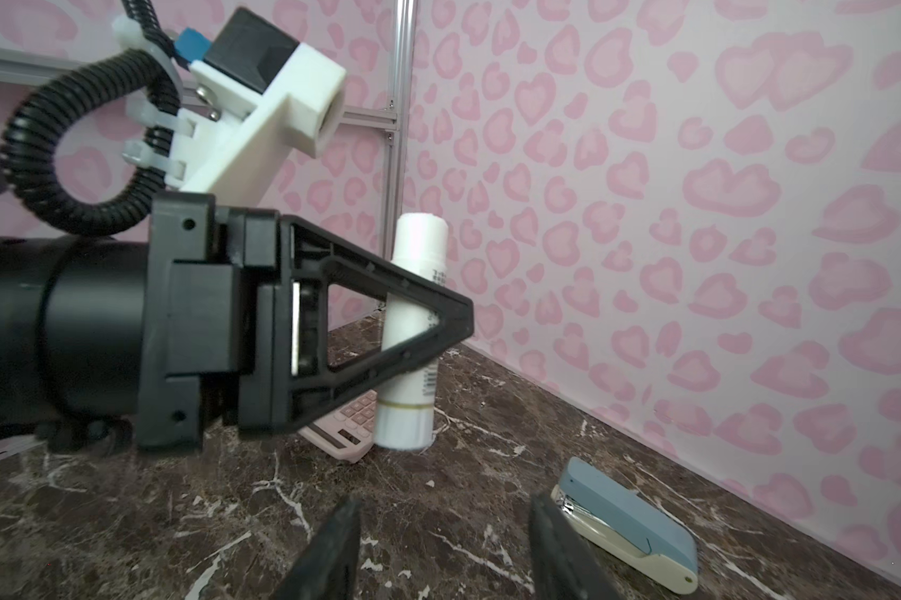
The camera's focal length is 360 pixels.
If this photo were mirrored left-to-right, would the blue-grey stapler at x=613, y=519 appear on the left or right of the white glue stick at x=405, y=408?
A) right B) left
B)

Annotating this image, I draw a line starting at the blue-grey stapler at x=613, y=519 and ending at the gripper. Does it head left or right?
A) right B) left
B)

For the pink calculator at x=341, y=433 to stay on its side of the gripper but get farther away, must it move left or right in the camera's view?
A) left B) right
A)

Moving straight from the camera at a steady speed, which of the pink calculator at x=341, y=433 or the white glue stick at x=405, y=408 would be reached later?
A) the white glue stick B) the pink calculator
B)

